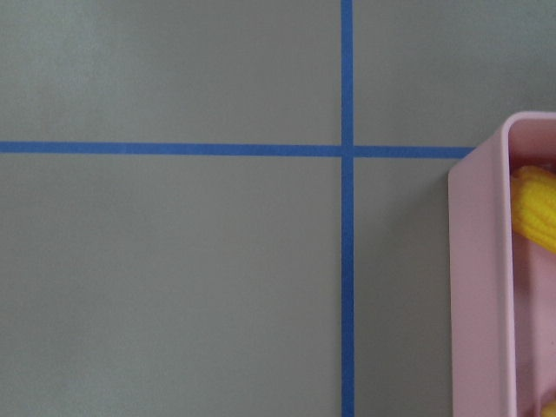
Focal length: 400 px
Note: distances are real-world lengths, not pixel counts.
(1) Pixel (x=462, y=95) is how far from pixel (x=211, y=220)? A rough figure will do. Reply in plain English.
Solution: A string stretched from pixel (x=211, y=220) to pixel (x=462, y=95) would measure 23 centimetres.
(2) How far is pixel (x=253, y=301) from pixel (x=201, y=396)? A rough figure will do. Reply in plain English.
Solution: From pixel (x=253, y=301) to pixel (x=201, y=396) it is 8 centimetres.
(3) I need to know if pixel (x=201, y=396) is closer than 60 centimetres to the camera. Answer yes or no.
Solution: Yes
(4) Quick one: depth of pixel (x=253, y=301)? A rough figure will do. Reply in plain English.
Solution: In camera coordinates, pixel (x=253, y=301) has a depth of 32 centimetres.
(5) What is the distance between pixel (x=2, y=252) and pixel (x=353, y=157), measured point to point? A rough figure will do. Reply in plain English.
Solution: Going straight from pixel (x=2, y=252) to pixel (x=353, y=157) covers 30 centimetres.
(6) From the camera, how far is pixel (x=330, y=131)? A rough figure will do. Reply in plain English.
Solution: Pixel (x=330, y=131) is at a depth of 34 centimetres.
